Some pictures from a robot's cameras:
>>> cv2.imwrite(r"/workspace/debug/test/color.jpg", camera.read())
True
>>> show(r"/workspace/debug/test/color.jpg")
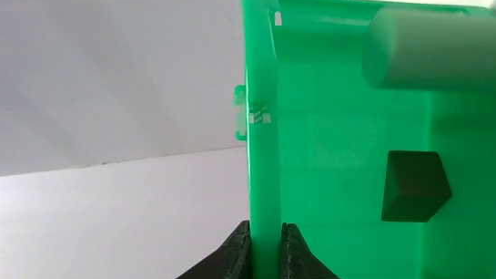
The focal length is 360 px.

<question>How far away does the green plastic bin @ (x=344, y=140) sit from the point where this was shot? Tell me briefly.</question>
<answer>The green plastic bin @ (x=344, y=140) sits 20.8cm from the camera.</answer>
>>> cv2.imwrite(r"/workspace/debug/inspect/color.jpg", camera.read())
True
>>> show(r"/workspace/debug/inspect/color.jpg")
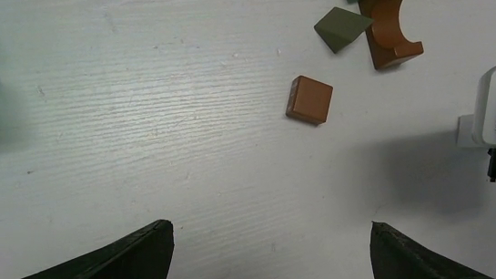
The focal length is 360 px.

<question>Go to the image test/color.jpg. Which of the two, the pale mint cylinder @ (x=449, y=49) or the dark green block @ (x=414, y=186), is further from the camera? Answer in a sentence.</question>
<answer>Out of the pale mint cylinder @ (x=449, y=49) and the dark green block @ (x=414, y=186), the one further from the camera is the dark green block.</answer>
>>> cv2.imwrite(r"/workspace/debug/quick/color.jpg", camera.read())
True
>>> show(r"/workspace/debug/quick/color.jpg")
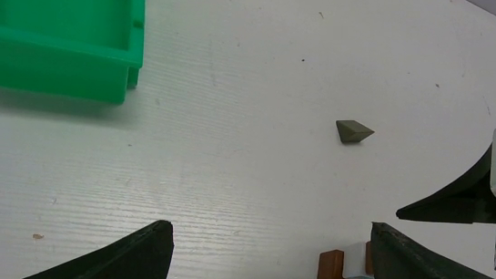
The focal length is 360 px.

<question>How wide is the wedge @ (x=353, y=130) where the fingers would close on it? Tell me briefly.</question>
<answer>The real-world width of the wedge @ (x=353, y=130) is close to 2.7cm.</answer>
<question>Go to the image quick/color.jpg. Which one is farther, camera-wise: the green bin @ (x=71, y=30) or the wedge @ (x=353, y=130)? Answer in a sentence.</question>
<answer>Looking at the green bin @ (x=71, y=30) and the wedge @ (x=353, y=130), the one further back is the wedge.</answer>
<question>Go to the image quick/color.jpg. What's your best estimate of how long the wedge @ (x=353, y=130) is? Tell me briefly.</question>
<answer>The maximum extent of the wedge @ (x=353, y=130) is roughly 4.0cm.</answer>
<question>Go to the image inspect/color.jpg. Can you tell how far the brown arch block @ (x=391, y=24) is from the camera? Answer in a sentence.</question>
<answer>As far as I can tell, the brown arch block @ (x=391, y=24) is 29.9cm from the camera.</answer>
